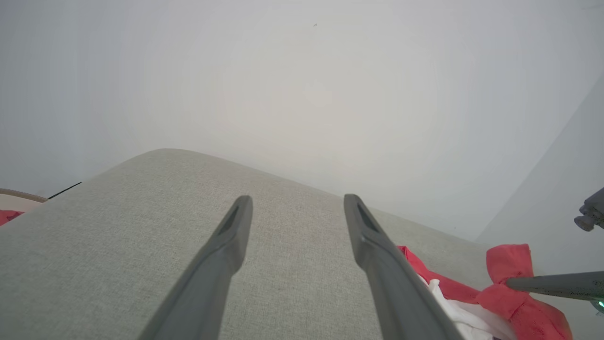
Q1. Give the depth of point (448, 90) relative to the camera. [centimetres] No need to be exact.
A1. 57 cm

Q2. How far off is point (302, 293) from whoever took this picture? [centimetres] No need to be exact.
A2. 25 cm

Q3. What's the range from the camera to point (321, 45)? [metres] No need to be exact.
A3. 0.54 m

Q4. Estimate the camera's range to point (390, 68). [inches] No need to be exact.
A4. 22 in

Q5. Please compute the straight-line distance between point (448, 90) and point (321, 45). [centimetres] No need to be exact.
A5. 34 cm

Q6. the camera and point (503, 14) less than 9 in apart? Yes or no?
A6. No

